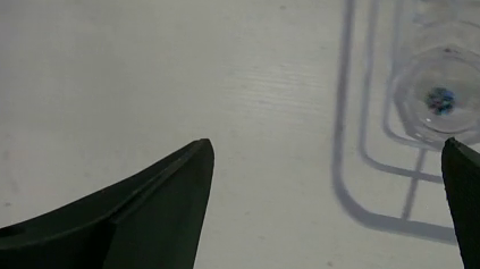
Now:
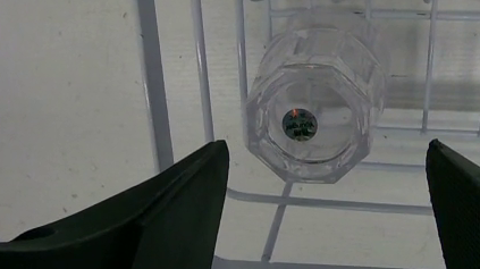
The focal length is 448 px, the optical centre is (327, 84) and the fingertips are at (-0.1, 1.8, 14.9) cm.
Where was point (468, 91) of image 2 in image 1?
out of view
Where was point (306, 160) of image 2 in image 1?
[439, 130]
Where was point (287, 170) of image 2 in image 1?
[422, 137]
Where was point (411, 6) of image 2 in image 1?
out of view
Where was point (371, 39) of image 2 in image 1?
out of view
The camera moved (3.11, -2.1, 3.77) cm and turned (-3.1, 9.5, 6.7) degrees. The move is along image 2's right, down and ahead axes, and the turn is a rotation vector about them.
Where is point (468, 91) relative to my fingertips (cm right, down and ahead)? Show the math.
In image 1: out of view, so can't triangulate
Estimated depth ≈ 24.7 cm
Right of the camera = (x - centre x) * depth / focal length = (468 - 327) * 24.7 / 448 = 7.8 cm
Down from the camera = (y - centre y) * depth / focal length = (91 - 84) * 24.7 / 448 = 0.4 cm
Offset = (right, down, depth) - fingertips = (7.8, 0.4, 24.7) - (-0.1, 1.8, 14.9) = (7.9, -1.4, 9.8) cm
Between the fingers? no
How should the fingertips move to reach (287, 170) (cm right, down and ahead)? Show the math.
In image 1: (422, 137)
Lens distortion: small
Without the rotation = (422, 137) rotated by (3.1, -9.5, -6.7) degrees = (350, 105)
Parallax in y = 105 - 170 = -65 px
Pixels from centre = 105 - 84 = 21 px
Depth = (focal length * move down - pixels from centre * move ahead) / parallax = (448 * (-2.1) - 21 * 3.77) / (-65) = (-940.8 - 79.17) / (-65) = -1019.97 / (-65) = 15.7 cm
Right of the camera = (x - centre x) * depth / focal length = (287 - 327) * 15.7 / 448 = -1.4 cm
Down from the camera = (y - centre y) * depth / focal length = (170 - 84) * 15.7 / 448 = 3.0 cm
Offset = (right, down, depth) - fingertips = (-1.4, 3.0, 15.7) - (-0.1, 1.8, 14.9) = (-1.3, 1.2, 0.8) cm
Between the fingers? maybe
